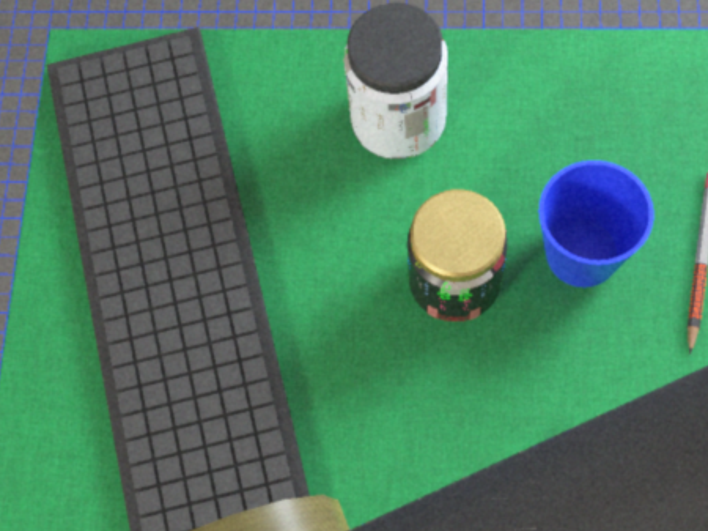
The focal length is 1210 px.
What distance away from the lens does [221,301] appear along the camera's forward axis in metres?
0.910

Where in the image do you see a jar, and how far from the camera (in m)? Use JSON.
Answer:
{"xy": [457, 256], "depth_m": 0.827}

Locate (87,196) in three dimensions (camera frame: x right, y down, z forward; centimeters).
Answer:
(-21.0, -5.4, 94.9)

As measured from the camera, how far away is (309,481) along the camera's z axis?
2.868 feet

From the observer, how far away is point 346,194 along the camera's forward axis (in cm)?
95.5

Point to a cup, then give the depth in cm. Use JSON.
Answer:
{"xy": [593, 221], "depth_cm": 92.8}

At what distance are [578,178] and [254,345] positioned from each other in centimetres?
26.8

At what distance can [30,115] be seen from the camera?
2067 millimetres

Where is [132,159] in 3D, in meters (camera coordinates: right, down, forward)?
(-0.175, -0.084, 0.958)

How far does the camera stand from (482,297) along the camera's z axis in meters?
0.868

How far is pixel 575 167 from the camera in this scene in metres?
0.866

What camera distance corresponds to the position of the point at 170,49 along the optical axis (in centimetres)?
99.6

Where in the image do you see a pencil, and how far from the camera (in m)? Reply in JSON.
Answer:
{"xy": [702, 257], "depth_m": 0.909}

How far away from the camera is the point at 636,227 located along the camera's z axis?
876mm
